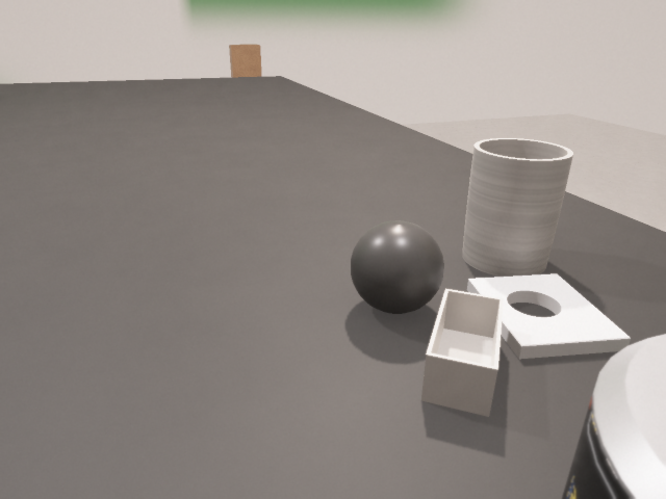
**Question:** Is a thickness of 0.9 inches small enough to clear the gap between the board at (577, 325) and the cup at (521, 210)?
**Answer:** No.

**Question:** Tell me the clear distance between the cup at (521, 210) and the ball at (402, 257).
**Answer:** 2.2 inches.

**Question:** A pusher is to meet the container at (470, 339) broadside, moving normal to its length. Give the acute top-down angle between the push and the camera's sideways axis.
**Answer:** 19 degrees.

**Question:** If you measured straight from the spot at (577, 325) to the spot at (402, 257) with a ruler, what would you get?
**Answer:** 4.2 inches.

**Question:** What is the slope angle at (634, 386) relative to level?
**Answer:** 0 degrees.

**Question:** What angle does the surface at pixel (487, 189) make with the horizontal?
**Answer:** 89 degrees.

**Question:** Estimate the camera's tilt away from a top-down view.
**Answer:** 65 degrees.

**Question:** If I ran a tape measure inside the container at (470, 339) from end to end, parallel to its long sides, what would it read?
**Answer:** 2.4 inches.

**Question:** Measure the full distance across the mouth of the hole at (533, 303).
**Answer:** 1.2 inches.

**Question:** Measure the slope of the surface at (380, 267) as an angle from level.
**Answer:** 66 degrees.

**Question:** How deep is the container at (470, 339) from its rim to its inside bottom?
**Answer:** 1.0 inches.

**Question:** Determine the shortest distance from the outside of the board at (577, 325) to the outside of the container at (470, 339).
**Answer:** 0.2 inches.

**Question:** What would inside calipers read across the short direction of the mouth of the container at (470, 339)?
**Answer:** 1.1 inches.

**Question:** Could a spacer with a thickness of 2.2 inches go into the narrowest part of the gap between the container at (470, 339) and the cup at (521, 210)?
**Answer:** Yes.

